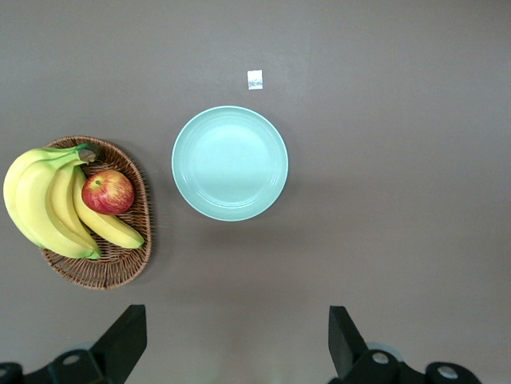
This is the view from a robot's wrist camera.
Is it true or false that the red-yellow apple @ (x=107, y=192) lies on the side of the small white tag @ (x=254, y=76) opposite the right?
True
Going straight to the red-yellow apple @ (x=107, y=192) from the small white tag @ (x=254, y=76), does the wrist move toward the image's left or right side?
Left
